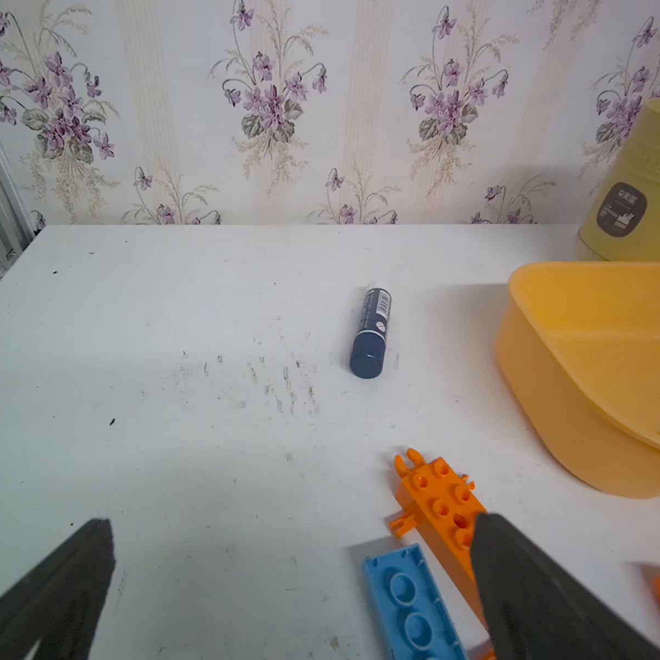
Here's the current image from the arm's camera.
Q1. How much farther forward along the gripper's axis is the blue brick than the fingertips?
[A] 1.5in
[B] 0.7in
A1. [A]

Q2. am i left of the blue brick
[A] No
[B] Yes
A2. [B]

